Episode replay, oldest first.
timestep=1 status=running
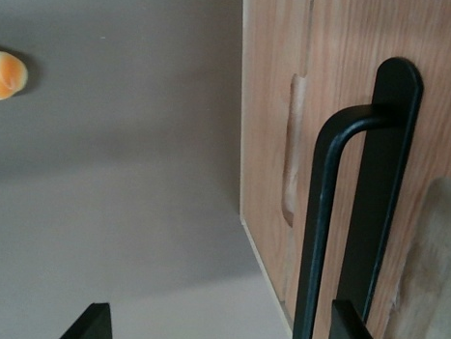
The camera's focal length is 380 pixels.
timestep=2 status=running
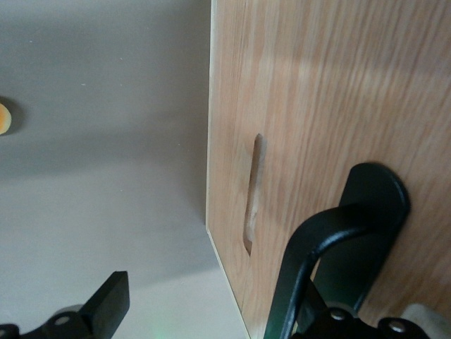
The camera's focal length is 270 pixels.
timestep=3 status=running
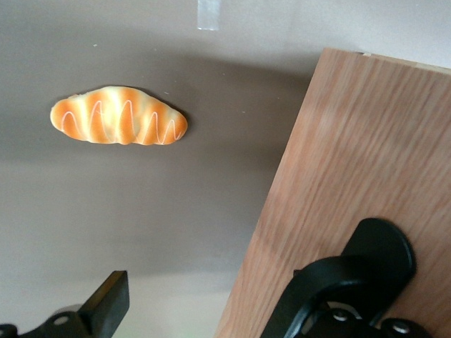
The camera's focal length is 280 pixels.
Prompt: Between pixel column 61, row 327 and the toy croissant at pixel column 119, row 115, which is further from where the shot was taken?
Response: the toy croissant at pixel column 119, row 115

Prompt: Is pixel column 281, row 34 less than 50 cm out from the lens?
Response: yes

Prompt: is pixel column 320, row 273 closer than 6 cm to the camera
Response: no

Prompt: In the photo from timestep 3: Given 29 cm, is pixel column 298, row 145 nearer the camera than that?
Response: yes

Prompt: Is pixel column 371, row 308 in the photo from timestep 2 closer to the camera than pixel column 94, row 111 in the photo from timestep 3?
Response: yes

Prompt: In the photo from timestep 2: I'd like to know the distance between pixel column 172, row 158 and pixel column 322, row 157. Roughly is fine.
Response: 25 cm

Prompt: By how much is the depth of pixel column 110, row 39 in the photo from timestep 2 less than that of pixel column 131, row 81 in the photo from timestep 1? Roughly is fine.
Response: 11 cm

